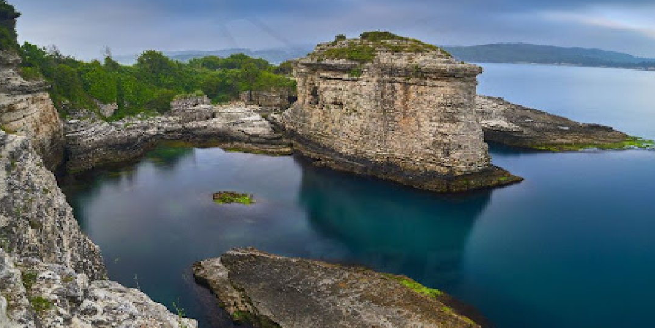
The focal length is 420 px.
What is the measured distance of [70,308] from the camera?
6345 mm

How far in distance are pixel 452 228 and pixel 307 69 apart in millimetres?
20097

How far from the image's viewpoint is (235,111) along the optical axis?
46440 millimetres

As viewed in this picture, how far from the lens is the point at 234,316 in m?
15.9

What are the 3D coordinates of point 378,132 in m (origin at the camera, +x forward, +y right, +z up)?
(33.44, 4.04, 2.48)

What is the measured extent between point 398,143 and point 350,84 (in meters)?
6.53

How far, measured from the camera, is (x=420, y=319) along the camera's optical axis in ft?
48.3

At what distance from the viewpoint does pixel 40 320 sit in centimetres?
569

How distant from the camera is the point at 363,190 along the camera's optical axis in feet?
104

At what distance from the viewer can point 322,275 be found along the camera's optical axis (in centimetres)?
1739

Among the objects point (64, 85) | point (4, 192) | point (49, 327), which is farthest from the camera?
point (64, 85)

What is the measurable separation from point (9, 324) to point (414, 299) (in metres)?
13.3

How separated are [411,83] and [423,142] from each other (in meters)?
4.41

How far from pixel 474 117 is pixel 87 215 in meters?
26.4

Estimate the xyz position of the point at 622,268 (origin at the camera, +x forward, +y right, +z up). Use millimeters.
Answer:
(21937, 15088, -5312)

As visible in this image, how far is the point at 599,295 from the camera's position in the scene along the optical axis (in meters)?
19.4

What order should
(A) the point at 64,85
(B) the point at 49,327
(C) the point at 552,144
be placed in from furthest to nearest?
(C) the point at 552,144, (A) the point at 64,85, (B) the point at 49,327

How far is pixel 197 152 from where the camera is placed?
39758 millimetres

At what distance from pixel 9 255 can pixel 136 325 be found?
2.39 meters

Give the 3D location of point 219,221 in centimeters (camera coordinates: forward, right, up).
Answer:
(2506, -647, -344)

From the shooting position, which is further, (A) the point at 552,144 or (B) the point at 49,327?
(A) the point at 552,144

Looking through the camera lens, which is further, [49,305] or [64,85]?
[64,85]

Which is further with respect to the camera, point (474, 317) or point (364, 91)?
point (364, 91)
